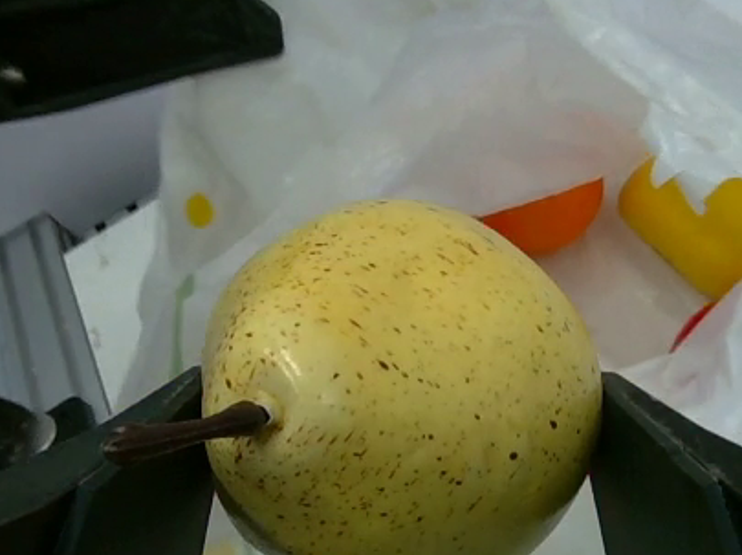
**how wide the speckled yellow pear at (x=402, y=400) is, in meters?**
0.066 meters

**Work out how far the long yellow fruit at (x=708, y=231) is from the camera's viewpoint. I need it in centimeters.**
34.5 centimeters

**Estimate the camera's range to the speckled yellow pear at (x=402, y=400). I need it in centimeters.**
10.1 centimeters

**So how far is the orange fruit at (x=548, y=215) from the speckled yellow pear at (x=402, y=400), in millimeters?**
296 millimeters

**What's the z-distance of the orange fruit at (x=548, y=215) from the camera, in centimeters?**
38.1 centimeters

